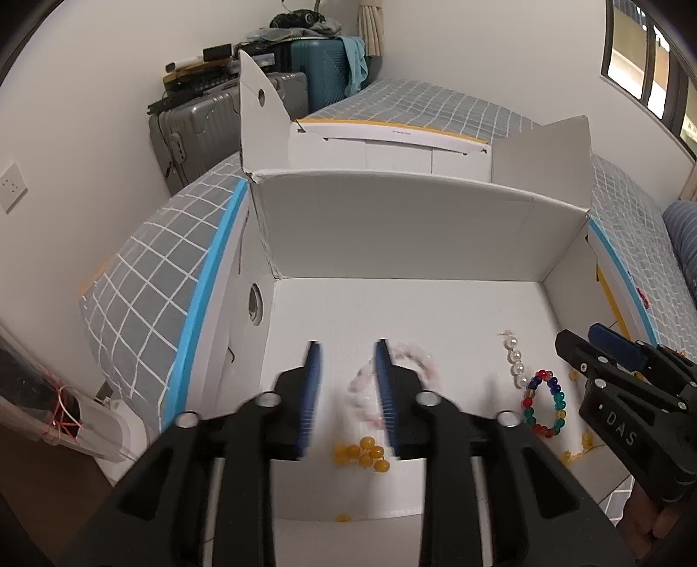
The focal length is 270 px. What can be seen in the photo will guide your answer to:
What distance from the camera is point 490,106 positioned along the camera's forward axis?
2.574ft

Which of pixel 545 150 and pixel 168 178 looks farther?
pixel 168 178

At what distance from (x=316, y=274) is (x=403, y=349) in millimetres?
111

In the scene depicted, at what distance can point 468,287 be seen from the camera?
271mm

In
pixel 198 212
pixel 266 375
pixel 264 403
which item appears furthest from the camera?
pixel 198 212

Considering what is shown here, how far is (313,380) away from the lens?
94mm

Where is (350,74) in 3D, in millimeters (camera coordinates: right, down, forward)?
(14, -784, 766)

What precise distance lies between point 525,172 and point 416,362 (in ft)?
1.039

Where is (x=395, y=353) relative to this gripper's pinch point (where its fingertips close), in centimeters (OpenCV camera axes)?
(4.2, 2.3, 9.5)

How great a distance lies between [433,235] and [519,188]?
0.229 meters

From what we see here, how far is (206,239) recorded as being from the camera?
0.963 feet

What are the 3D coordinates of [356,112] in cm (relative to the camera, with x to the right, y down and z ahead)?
(3.1, -53.1, 69.4)

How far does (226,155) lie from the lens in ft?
1.801

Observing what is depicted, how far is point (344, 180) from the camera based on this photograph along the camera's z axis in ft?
0.595

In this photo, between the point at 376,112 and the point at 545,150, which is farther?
the point at 376,112

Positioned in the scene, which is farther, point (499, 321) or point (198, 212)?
point (198, 212)

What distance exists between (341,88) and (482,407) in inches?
40.36

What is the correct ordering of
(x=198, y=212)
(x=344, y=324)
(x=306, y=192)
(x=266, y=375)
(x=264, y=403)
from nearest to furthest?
(x=264, y=403) → (x=306, y=192) → (x=266, y=375) → (x=344, y=324) → (x=198, y=212)

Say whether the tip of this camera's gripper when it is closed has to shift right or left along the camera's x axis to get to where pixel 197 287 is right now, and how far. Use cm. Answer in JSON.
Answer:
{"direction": "left", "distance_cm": 7.2}

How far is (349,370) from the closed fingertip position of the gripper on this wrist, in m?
0.092

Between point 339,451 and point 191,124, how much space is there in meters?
0.637

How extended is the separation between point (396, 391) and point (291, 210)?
0.162 m

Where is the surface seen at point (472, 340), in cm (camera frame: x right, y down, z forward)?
(12.0, 5.1, 23.3)

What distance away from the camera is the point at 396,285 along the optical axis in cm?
26.9

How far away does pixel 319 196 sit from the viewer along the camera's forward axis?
19.2cm

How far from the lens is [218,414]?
0.121 metres

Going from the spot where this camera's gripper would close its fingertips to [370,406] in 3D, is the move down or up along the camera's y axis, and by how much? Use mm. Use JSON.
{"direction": "down", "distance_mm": 60}
